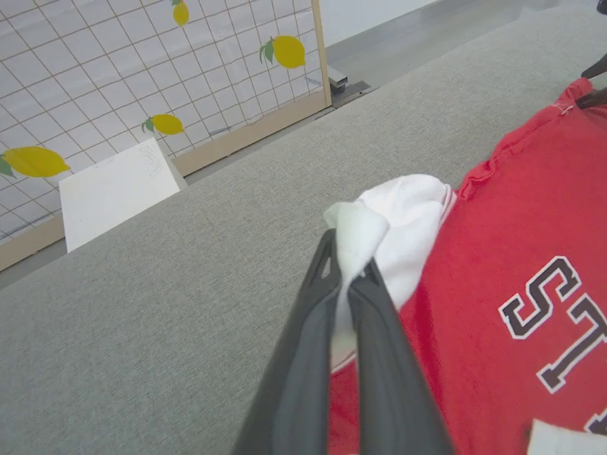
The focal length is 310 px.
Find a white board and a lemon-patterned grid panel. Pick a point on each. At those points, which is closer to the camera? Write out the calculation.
White board: pixel (117, 189), depth ≈ 62.6 cm
Lemon-patterned grid panel: pixel (86, 75), depth ≈ 56.2 cm
Comparison: 56.2 < 62.6
Closer: lemon-patterned grid panel
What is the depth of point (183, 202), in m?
0.293
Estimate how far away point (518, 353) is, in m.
0.179
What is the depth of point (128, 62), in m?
0.589
